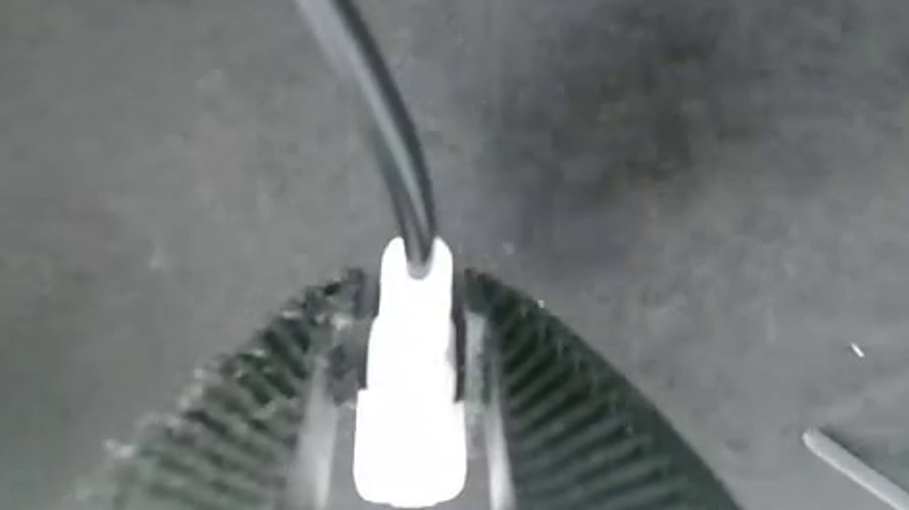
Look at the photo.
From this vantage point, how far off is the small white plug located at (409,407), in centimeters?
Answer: 11.8 cm
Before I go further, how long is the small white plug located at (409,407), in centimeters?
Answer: 3.2 cm
